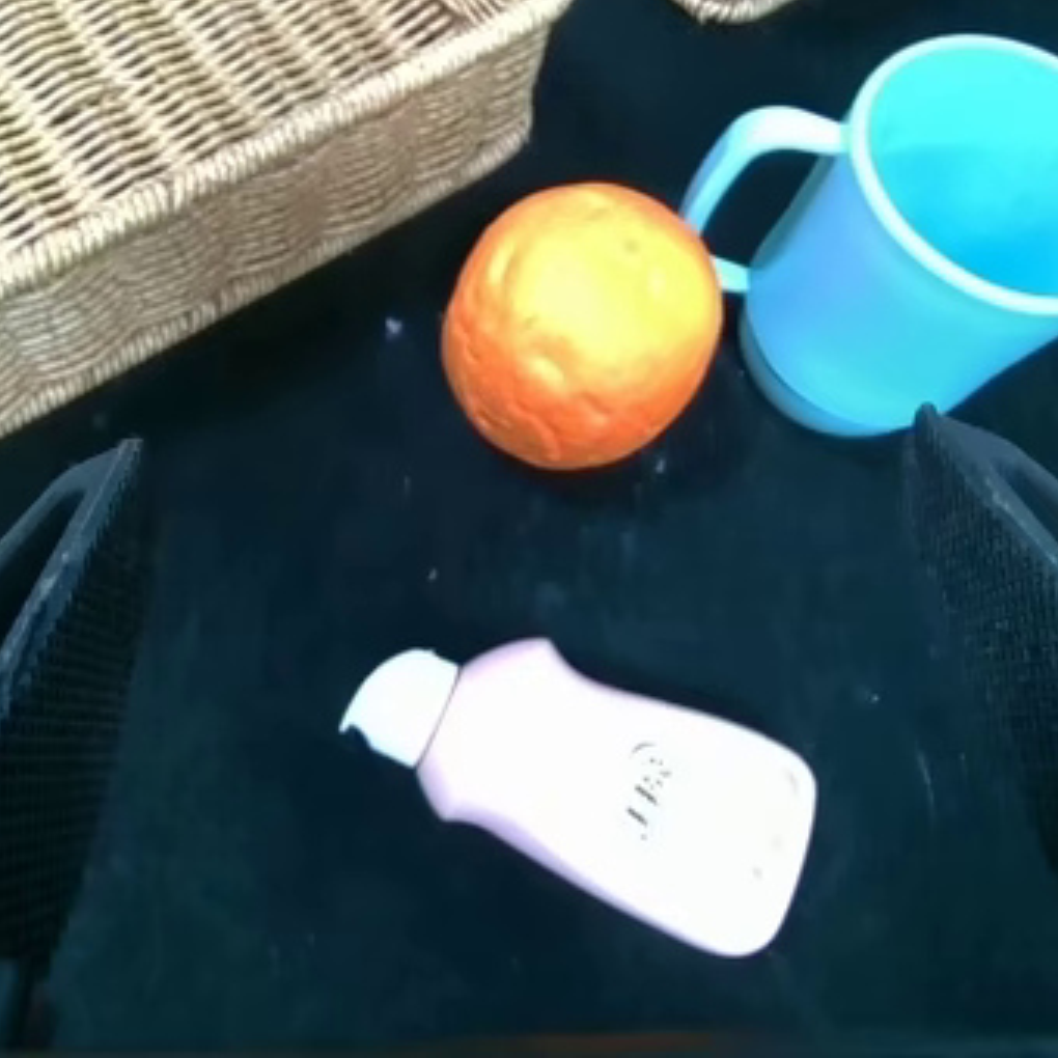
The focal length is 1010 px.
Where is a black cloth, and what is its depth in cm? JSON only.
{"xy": [297, 916], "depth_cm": 25.1}
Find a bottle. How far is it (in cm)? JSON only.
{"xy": [648, 798], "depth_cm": 24.2}
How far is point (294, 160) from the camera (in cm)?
25.8
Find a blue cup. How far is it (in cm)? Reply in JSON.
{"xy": [975, 228], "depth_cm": 28.8}
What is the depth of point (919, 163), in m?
0.28
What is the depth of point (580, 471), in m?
0.30
